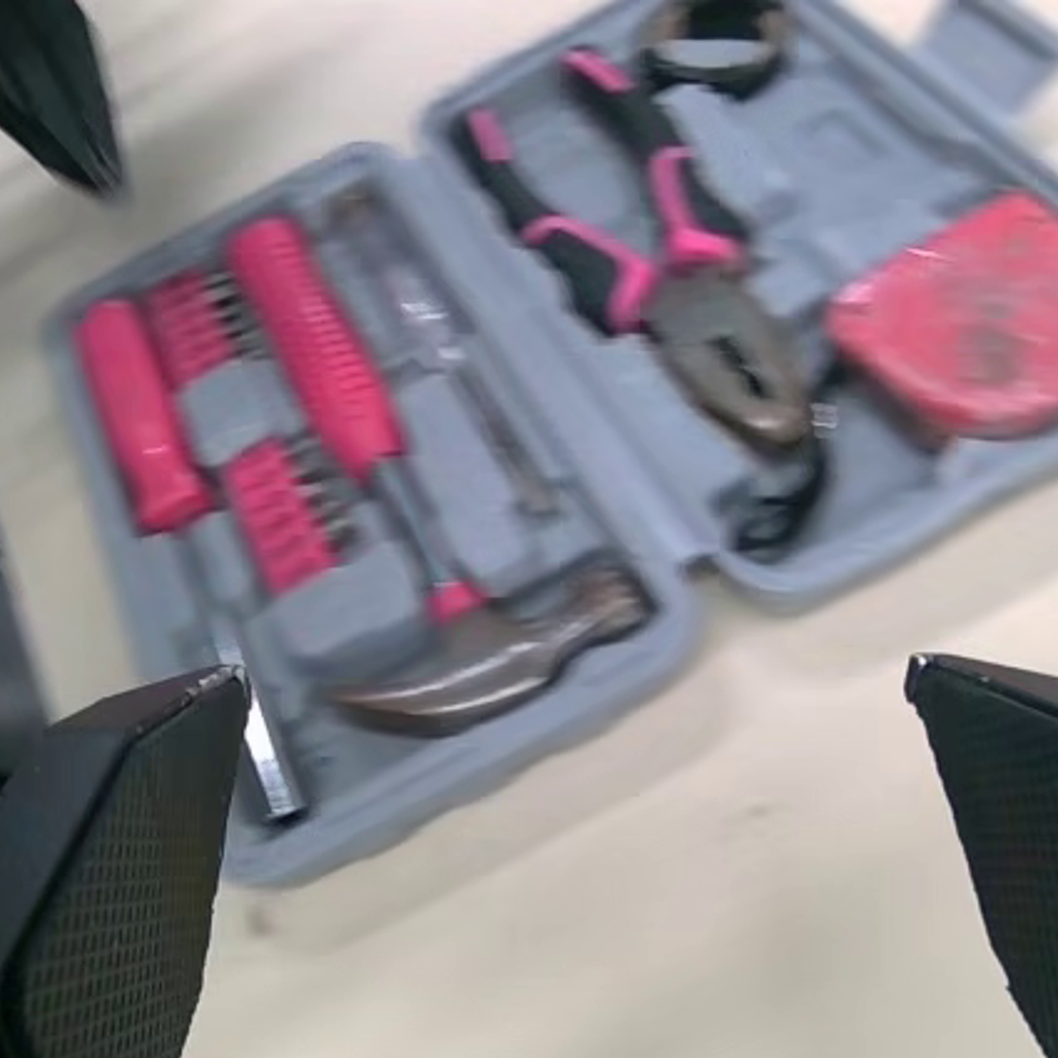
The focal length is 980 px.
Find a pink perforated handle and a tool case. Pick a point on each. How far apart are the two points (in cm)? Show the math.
Pink perforated handle: pixel (135, 399), depth ≈ 27.3 cm
Tool case: pixel (875, 143), depth ≈ 26.0 cm
Difference in the image plane ≈ 21.3 cm
Depth difference = 27.3 - 26.0 = 1.3 cm
Total distance = sqrt(difference in the image plane^2 + depth difference^2) = sqrt(21.3^2 + 1.3^2) = 21.3 cm
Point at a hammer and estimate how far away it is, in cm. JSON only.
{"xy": [499, 660], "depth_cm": 21.4}
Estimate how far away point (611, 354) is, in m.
0.243
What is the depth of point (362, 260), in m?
0.288
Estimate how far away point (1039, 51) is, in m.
0.236
